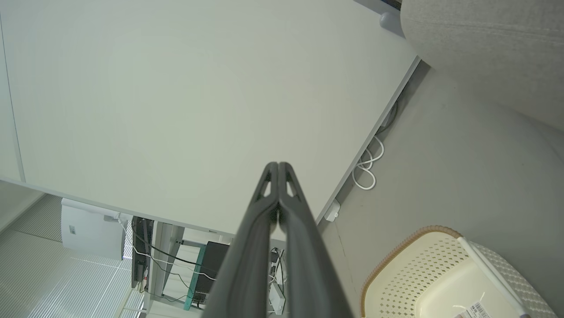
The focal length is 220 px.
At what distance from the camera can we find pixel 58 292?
212.6 cm

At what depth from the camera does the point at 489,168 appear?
1.466 ft

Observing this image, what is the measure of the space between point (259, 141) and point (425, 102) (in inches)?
21.70

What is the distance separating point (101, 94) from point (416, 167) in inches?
38.39

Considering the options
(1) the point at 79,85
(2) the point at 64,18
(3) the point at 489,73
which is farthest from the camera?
(1) the point at 79,85

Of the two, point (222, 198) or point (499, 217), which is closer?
point (499, 217)

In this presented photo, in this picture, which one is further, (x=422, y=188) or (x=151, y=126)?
(x=151, y=126)

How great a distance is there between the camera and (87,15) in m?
0.533

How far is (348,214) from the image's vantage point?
88.6cm

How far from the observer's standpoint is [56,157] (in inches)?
28.81

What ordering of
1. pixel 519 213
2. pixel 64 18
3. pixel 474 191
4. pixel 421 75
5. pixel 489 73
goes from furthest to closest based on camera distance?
pixel 421 75 → pixel 64 18 → pixel 474 191 → pixel 519 213 → pixel 489 73

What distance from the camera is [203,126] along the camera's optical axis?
712 millimetres

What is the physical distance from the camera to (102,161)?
29.66 inches

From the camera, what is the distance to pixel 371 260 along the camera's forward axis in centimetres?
69.1

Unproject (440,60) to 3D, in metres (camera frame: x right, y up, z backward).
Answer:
(0.234, 0.142, -0.304)

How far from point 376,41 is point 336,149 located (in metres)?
0.362

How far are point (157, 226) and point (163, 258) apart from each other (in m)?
0.321

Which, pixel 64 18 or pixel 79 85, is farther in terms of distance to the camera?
pixel 79 85

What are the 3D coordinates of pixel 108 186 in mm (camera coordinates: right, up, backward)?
(-656, -109, -806)

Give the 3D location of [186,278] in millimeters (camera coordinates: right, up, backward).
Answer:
(-760, -973, -1719)

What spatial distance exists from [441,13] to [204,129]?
0.655m

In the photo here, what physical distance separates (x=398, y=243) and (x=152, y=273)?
126.2 centimetres

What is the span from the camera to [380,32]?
1.988 ft
